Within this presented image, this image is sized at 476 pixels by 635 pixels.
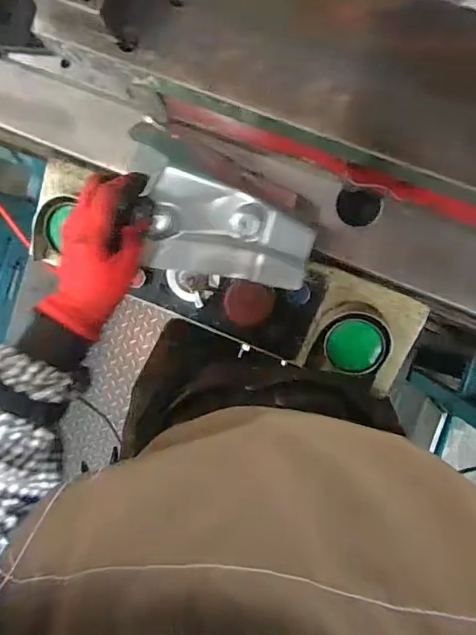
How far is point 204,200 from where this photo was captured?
42.7cm

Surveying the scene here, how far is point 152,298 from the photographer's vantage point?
590 mm

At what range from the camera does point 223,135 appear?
0.477 m

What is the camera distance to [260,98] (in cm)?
39.4

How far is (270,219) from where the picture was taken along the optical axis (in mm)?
456

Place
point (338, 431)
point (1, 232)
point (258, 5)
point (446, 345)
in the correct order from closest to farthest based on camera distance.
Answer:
point (338, 431) < point (258, 5) < point (1, 232) < point (446, 345)

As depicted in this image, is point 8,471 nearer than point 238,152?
Yes

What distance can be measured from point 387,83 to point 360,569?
0.349 metres

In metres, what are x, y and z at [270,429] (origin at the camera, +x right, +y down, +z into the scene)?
(0.020, 0.068, 0.274)

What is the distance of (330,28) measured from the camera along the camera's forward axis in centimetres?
34.6

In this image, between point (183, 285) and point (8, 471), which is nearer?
point (8, 471)

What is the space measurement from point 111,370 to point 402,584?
122.1 centimetres

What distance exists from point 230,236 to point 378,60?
0.631 ft

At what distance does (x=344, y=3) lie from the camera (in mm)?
331

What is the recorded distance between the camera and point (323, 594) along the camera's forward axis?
7.71 inches

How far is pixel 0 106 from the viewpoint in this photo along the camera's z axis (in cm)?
59.0

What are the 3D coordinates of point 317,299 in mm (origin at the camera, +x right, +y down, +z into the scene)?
(98, -23, 557)

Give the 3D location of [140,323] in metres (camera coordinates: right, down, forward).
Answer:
(-0.288, 0.019, 1.343)

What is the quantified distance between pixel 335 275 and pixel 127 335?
0.918m

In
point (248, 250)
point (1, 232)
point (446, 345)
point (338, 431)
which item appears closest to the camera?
point (338, 431)

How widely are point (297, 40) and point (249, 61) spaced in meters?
0.042

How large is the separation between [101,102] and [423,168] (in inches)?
15.56

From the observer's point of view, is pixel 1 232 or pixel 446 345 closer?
pixel 1 232
